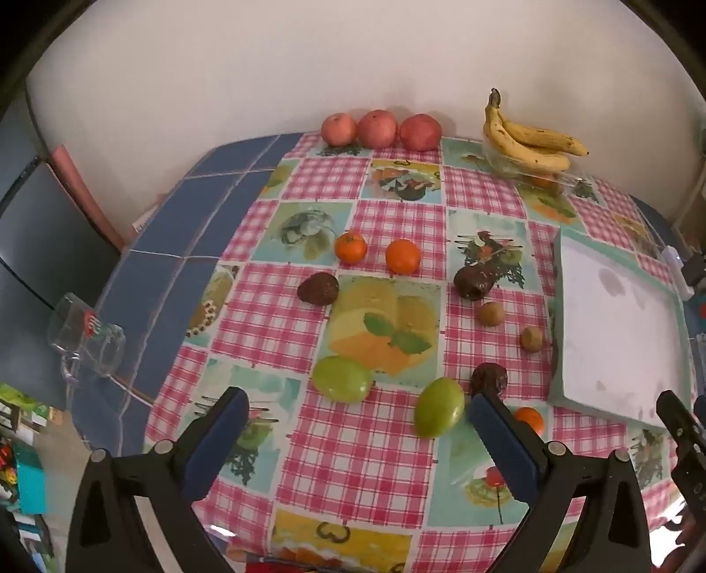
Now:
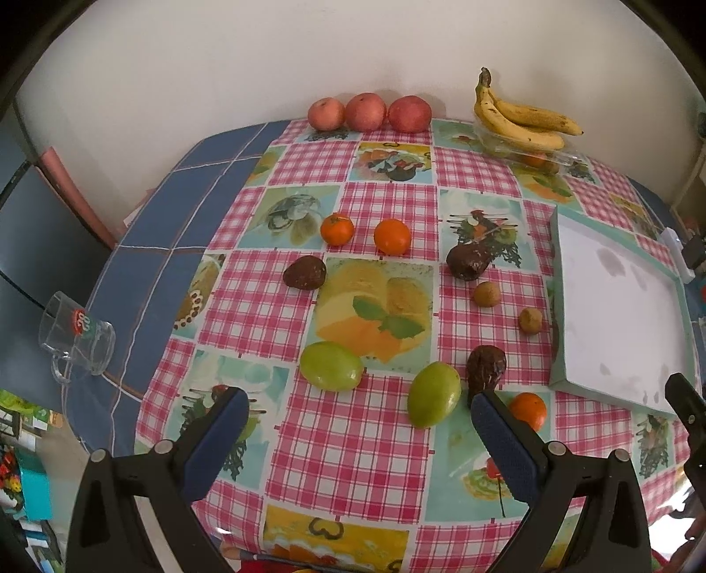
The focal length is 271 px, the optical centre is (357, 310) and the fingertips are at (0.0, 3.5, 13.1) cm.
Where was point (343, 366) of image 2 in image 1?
[353, 379]
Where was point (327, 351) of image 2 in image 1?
[338, 364]
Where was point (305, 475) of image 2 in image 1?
[314, 481]
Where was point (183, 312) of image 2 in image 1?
[196, 321]
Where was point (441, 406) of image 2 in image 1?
[445, 418]
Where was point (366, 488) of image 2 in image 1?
[372, 494]
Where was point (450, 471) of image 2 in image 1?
[452, 479]
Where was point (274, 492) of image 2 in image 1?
[284, 497]
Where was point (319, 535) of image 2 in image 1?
[326, 539]
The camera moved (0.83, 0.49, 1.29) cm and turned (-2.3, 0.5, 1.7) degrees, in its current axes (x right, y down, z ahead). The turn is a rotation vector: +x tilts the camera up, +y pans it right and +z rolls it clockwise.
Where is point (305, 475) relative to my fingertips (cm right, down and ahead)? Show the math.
Same point in image 1: (314, 481)
Lens distortion: too large to triangulate
Estimated depth ≈ 18.3 cm
Right of the camera ≈ -4.1 cm
Down from the camera ≈ 13.1 cm
Offset = (right, down, depth) - fingertips = (-4.1, 13.1, 18.3) - (0.0, 3.5, 13.1) = (-4.1, 9.6, 5.2) cm
Would the fingertips close on that exact spot? no
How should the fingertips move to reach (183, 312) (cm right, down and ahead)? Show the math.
Same point in image 1: (196, 321)
Lens distortion: too large to triangulate
Estimated depth ≈ 27.6 cm
Right of the camera ≈ -20.8 cm
Down from the camera ≈ 0.3 cm
Offset = (right, down, depth) - fingertips = (-20.8, 0.3, 27.6) - (0.0, 3.5, 13.1) = (-20.8, -3.2, 14.5) cm
Would the fingertips close on that exact spot? no
